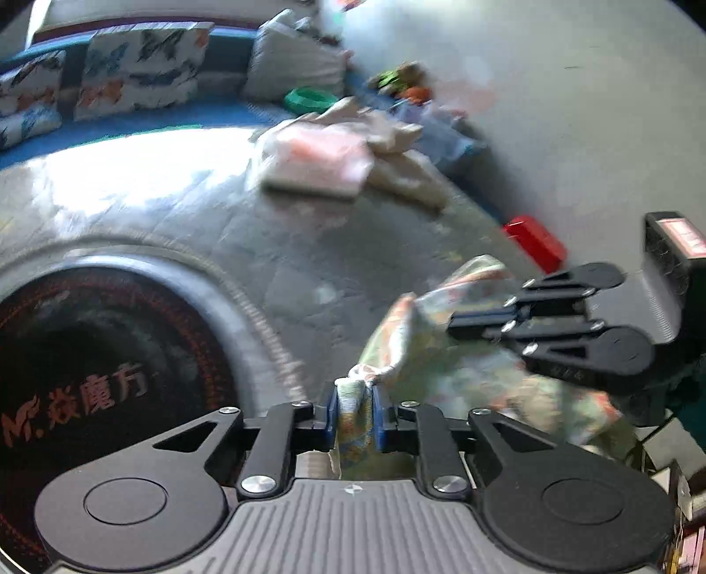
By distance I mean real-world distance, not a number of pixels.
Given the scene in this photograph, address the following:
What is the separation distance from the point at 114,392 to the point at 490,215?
1.583 meters

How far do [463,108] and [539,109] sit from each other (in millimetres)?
432

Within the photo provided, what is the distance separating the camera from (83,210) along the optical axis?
0.712 feet

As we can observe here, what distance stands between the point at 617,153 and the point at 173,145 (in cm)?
162.4

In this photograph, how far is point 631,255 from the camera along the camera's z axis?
3.547 ft

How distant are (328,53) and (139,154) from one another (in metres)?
1.823

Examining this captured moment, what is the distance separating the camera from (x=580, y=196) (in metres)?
1.205

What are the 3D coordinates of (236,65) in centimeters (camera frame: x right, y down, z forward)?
(-63.0, -130.2, 130.0)

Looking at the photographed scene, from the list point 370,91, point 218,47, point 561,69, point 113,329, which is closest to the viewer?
point 113,329

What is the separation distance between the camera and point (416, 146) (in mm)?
1461

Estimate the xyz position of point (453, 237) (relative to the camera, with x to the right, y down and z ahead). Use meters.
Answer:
(0.134, -0.099, 0.426)

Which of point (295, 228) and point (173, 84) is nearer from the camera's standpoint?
point (295, 228)

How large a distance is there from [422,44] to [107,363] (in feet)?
6.987

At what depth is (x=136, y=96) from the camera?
38.39 inches

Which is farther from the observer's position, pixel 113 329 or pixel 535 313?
pixel 535 313

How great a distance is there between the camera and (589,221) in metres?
1.209

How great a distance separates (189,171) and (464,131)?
1507 millimetres

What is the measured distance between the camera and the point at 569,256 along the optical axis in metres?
1.338

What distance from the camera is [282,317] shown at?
0.233 metres

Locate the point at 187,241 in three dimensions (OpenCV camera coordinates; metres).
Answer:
(-0.139, -0.057, 0.244)

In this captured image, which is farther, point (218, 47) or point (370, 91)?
point (370, 91)

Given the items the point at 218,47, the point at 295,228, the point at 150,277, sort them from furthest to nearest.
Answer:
the point at 218,47 → the point at 295,228 → the point at 150,277

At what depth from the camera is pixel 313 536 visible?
46mm
